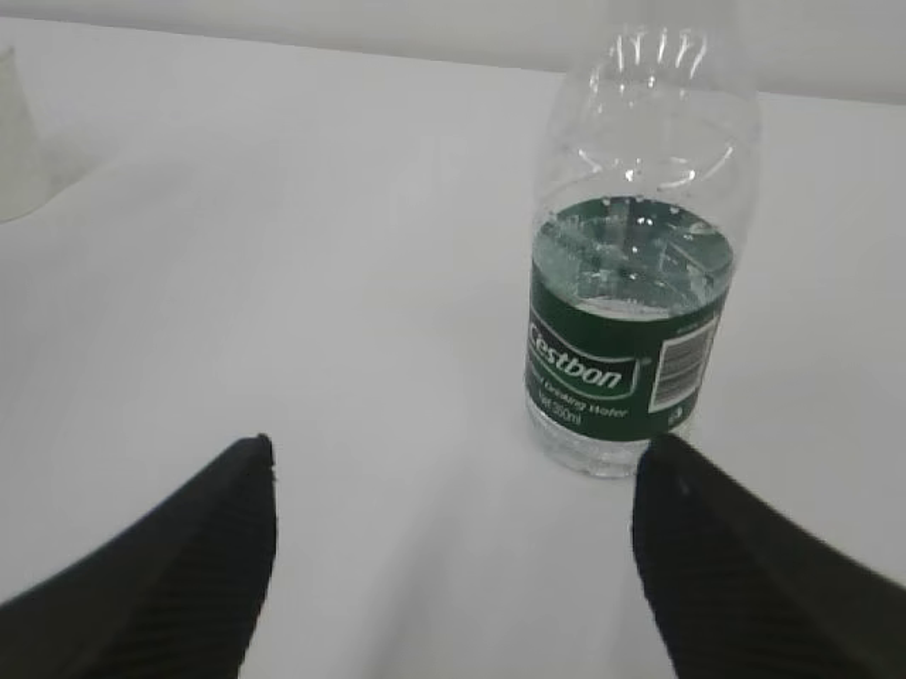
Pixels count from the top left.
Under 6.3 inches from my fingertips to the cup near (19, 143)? no
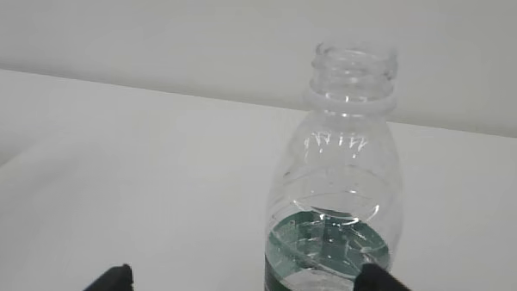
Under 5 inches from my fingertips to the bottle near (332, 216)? yes
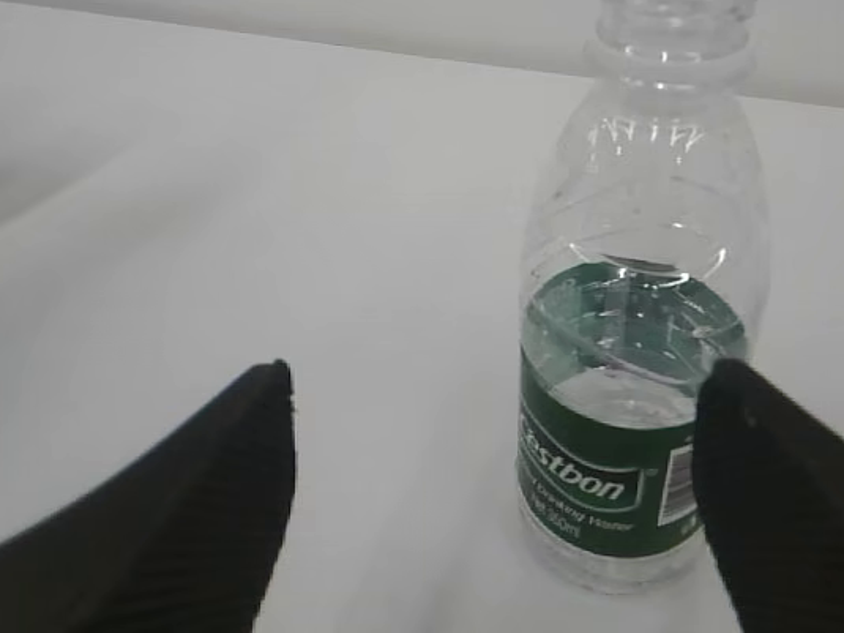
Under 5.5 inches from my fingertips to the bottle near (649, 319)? yes
